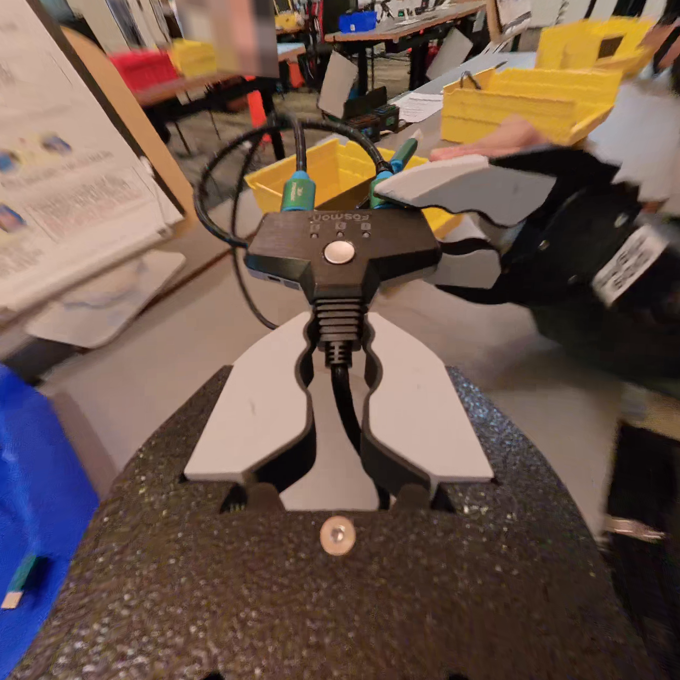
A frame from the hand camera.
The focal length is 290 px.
Tell me the distance from the viewpoint to the blue bin at (37, 478).
Answer:
0.212 metres
Could you estimate how far the yellow bin at (331, 169) is from the camera?
Answer:
0.573 metres
how far away is the green hdmi plug at (298, 191) from the camera in this shot
Answer:
0.171 metres
Guess how far the black hdmi switch at (342, 250) is from the lens.
Answer:
0.137 metres
i need the depth for the clipboard at (73, 184)
Answer:
0.341 metres
Between the surface at (339, 114) and the surface at (509, 191), what's closest to the camera?
Answer:
The surface at (509, 191)
